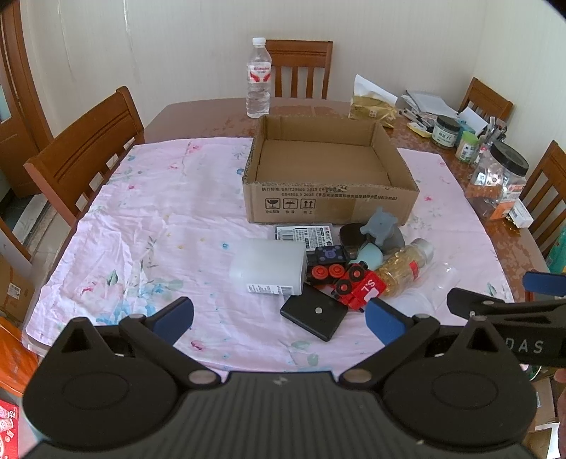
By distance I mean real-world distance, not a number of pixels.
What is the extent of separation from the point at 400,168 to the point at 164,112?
27.86 inches

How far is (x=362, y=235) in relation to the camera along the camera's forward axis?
0.344 m

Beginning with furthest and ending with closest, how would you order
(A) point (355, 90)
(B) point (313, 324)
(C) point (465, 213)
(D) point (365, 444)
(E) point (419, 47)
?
(E) point (419, 47) → (A) point (355, 90) → (C) point (465, 213) → (B) point (313, 324) → (D) point (365, 444)

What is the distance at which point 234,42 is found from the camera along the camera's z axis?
1082 millimetres

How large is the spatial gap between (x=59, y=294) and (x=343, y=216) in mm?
454

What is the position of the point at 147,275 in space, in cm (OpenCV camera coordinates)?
(-18.0, 5.3, 32.4)

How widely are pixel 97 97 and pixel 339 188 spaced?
1752mm

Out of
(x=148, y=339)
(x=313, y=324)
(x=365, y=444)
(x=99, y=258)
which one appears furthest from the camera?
(x=99, y=258)

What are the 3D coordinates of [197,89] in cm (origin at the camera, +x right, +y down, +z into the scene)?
(-46.9, -84.4, 128.0)

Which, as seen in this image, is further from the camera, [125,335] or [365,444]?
[125,335]

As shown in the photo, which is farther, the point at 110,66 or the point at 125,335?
the point at 110,66

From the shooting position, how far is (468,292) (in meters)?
0.135

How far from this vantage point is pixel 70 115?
1.267 metres

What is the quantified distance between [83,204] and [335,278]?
0.586 meters

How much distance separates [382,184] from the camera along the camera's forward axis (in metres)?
0.439

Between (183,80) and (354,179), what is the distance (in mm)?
1297

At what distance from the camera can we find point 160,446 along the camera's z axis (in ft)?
0.111

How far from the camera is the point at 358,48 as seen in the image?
109.9 cm

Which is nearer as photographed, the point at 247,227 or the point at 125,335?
the point at 125,335

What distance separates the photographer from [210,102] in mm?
736

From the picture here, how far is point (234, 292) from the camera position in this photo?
0.319 metres

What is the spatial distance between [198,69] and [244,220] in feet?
4.134

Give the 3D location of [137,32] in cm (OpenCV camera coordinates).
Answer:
(-79.1, -113.4, 95.6)
